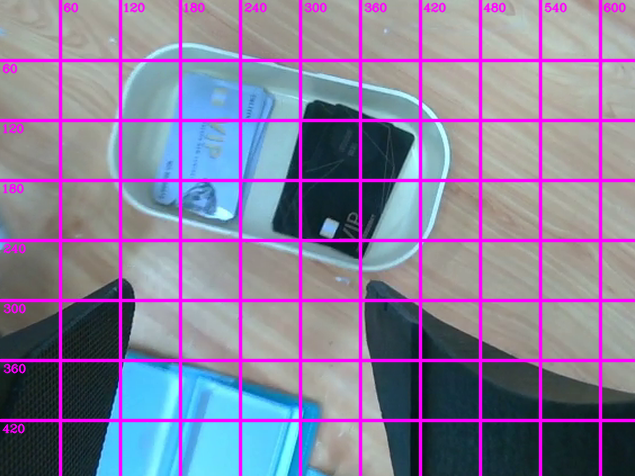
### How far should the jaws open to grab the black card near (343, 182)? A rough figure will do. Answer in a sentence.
The breadth of the black card near (343, 182) is about 66 mm.

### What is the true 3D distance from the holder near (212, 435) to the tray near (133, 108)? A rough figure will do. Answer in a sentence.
The Euclidean distance from the holder near (212, 435) to the tray near (133, 108) measures 210 mm.

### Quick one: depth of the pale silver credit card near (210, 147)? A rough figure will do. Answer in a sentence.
Measured from the camera, the pale silver credit card near (210, 147) is 316 mm away.

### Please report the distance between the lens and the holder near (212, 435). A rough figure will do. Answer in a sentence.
Judging by eye, the holder near (212, 435) is 306 mm from the camera.

